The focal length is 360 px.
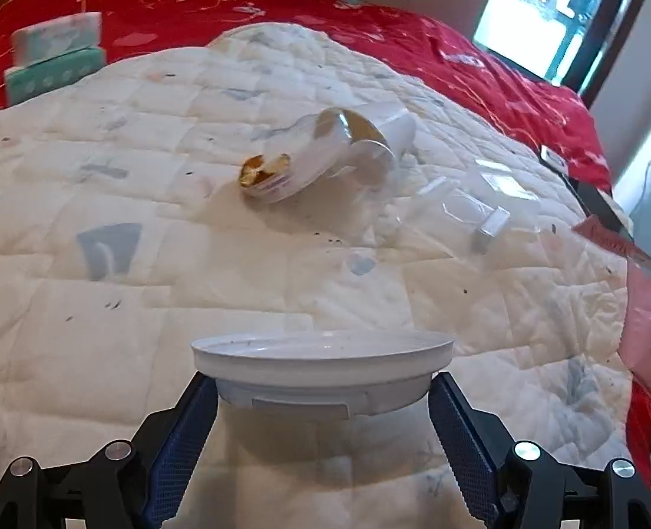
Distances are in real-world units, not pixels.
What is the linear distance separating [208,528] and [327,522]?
0.049 meters

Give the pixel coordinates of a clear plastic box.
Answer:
(475, 210)

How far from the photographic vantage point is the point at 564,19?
1637 mm

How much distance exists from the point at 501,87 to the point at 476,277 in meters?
0.861

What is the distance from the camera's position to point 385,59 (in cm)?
73.1

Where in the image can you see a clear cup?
(316, 162)

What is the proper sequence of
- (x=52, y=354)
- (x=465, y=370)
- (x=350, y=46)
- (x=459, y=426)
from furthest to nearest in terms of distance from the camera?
(x=350, y=46)
(x=465, y=370)
(x=52, y=354)
(x=459, y=426)

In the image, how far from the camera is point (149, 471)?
0.065m

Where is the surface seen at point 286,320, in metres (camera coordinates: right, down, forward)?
(-0.020, 0.029, 0.188)

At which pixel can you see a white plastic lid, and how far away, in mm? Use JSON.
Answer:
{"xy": [321, 357], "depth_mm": 89}

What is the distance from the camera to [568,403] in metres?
0.197

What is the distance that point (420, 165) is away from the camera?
35.6 centimetres

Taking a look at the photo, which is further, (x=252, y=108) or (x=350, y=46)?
(x=350, y=46)

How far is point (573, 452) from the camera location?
0.527 feet

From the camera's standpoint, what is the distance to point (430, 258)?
0.844 ft

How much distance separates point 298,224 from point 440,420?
0.184m

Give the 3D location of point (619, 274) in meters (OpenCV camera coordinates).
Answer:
(0.306, 0.006, 0.287)

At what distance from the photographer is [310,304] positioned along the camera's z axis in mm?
203

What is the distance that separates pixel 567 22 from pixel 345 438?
9.205 ft

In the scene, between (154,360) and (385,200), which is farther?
(385,200)
